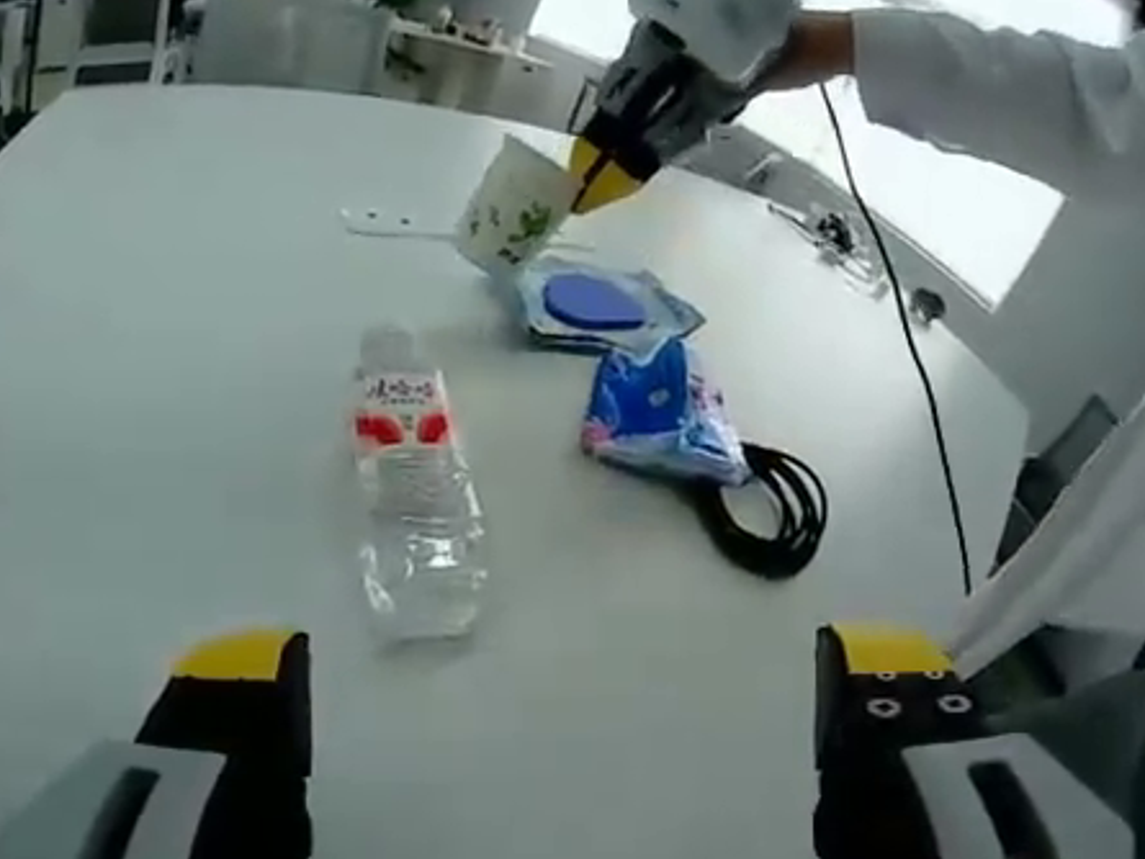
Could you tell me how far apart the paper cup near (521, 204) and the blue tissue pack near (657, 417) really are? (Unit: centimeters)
Straight line: 17 cm.
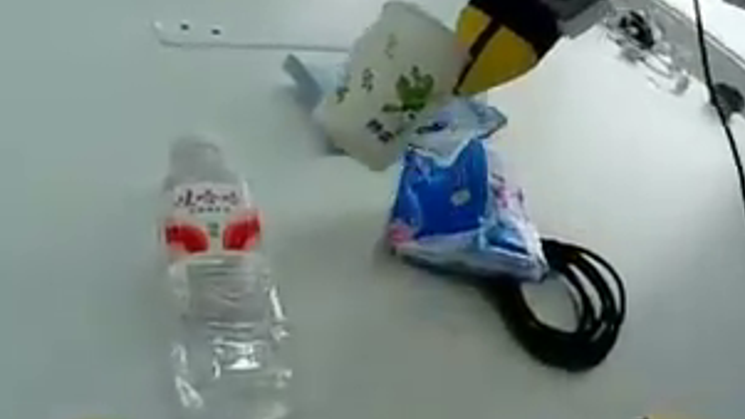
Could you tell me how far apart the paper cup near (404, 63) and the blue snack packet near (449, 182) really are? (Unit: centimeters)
Straight line: 16 cm.
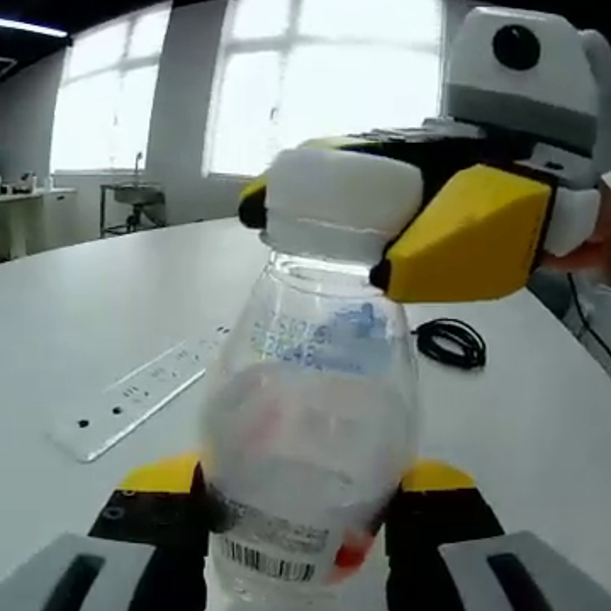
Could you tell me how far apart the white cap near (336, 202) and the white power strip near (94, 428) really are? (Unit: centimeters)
Straight line: 27 cm.
